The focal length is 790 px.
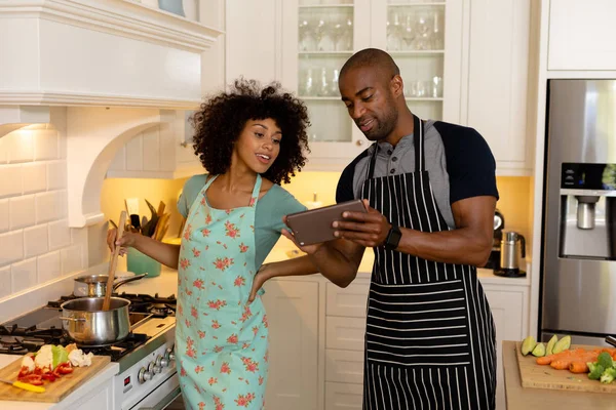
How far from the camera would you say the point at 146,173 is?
3180mm

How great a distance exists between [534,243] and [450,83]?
0.81m

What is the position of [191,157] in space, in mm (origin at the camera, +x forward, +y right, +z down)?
(3387, -502, -206)

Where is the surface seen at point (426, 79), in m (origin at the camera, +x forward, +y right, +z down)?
(3.61, 0.54, -0.58)

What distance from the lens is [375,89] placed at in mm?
2082

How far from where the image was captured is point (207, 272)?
7.32ft

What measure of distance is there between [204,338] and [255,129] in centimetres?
63

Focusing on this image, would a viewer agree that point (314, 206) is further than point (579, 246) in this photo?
Yes

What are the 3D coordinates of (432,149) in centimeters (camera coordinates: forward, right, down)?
(213, 34, -15)

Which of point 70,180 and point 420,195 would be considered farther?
point 70,180

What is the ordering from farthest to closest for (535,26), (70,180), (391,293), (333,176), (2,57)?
(333,176) → (535,26) → (70,180) → (391,293) → (2,57)

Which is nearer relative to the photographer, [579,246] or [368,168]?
[368,168]

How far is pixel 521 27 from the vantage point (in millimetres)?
3471

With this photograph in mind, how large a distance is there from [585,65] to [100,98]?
2.08 meters

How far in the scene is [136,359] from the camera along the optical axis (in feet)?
7.09

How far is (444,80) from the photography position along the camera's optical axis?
11.7 ft

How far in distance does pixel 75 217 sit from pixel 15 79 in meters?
1.10

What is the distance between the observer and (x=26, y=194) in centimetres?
259

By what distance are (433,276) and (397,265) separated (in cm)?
10

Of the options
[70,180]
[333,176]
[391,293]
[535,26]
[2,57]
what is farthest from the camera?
[333,176]

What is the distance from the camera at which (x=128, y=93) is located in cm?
227

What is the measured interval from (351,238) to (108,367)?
713mm

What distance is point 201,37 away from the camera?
8.93 feet
